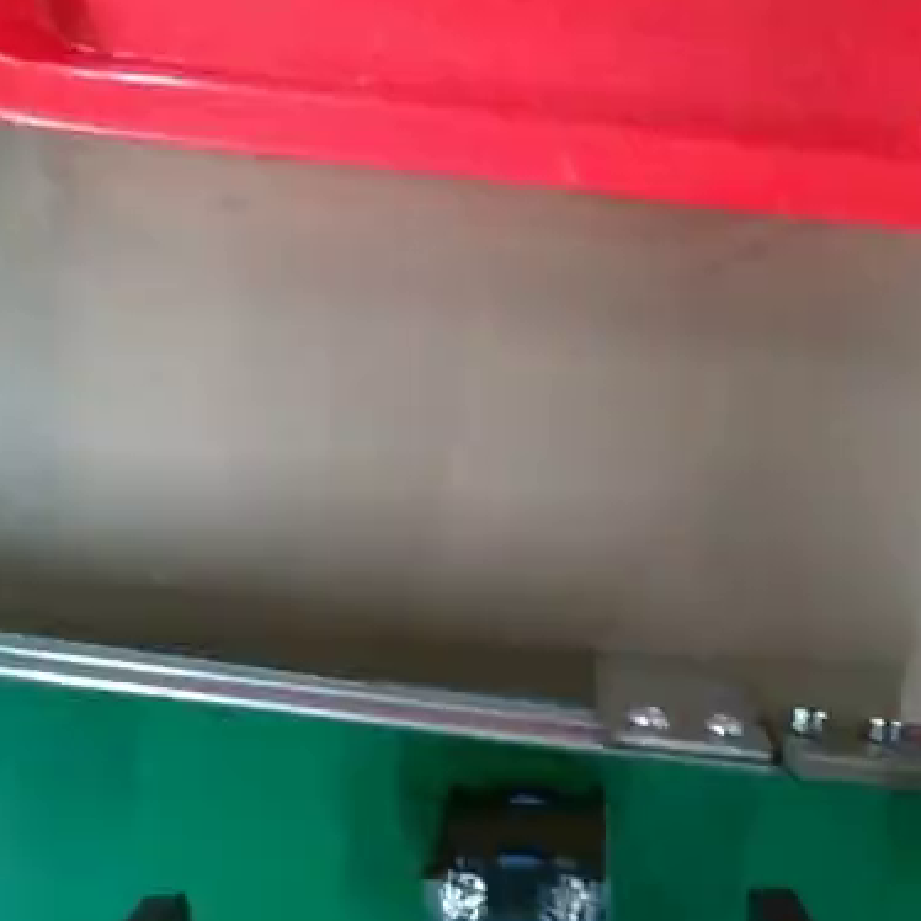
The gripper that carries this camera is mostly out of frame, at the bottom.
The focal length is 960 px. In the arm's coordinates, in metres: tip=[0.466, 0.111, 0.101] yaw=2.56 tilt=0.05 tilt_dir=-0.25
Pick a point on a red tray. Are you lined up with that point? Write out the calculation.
Red tray: pixel (853, 97)
Where the gripper would land: (478, 902)
Error right in the picture: about 0.081 m
Error up in the picture: about 0.154 m
Picture right, in the arm's axes = (cos(yaw), sin(yaw)) = (cos(2.56), sin(2.56)) = (-0.836, 0.549)
Picture up, in the arm's axes = (-sin(yaw), cos(yaw)) = (-0.549, -0.836)
Move = error right * picture right + error up * picture up = 0.081 * (-0.836, 0.549) + 0.154 * (-0.549, -0.836) = (-0.152, -0.084) m
Goal = tip + move = (0.466, 0.111) + (-0.152, -0.084) = (0.314, 0.027) m
Length of the move = sqrt((-0.152)^2 + (-0.084)^2) = 0.174 m
Lined up (within 0.02 m)? 0.174 >= 0.02, so no
